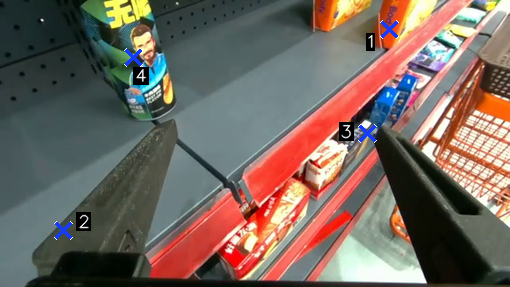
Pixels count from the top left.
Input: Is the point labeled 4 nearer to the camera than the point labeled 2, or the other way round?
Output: the point labeled 2
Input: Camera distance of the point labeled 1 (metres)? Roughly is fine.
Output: approx. 0.41 m
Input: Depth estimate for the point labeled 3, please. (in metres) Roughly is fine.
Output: approx. 0.77 m
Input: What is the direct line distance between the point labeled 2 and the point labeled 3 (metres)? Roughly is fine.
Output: approx. 0.80 m
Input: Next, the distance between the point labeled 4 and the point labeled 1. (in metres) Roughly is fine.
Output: approx. 0.37 m
